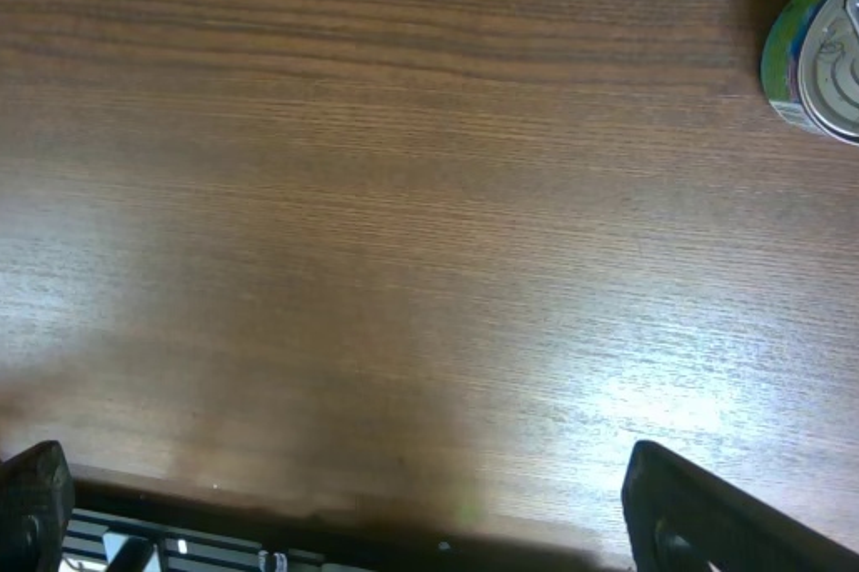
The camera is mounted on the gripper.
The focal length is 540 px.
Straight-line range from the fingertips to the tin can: 0.251m.
